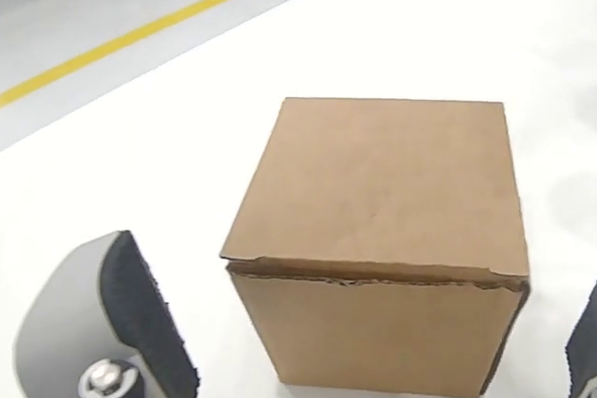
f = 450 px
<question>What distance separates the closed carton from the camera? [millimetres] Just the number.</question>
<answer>120</answer>
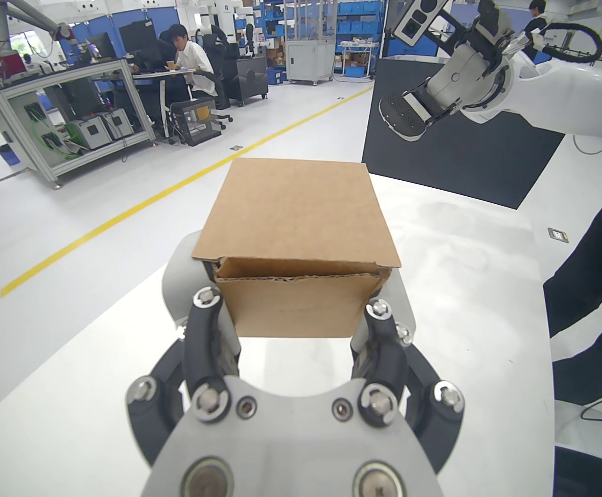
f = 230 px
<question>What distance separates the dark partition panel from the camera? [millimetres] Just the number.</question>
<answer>939</answer>
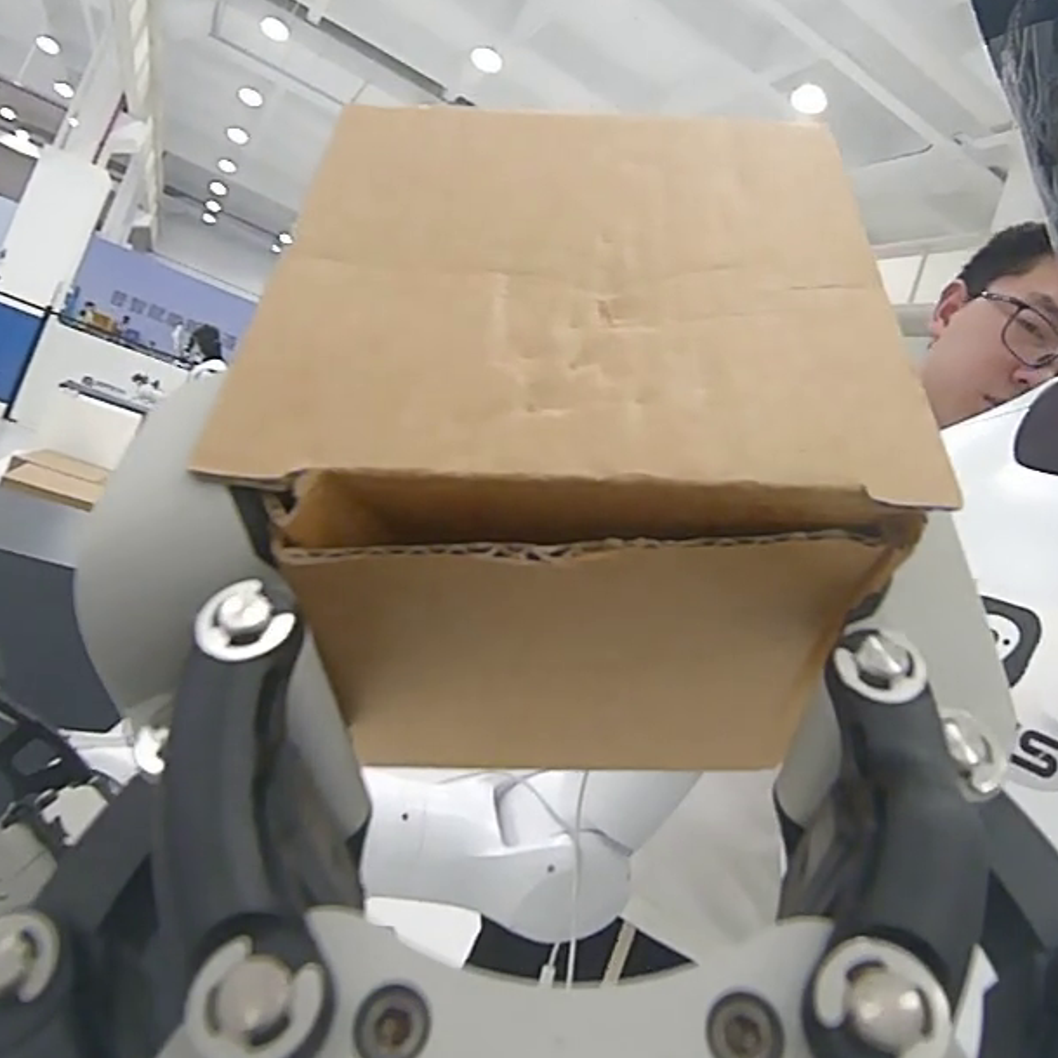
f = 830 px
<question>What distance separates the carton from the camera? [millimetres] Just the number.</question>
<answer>96</answer>
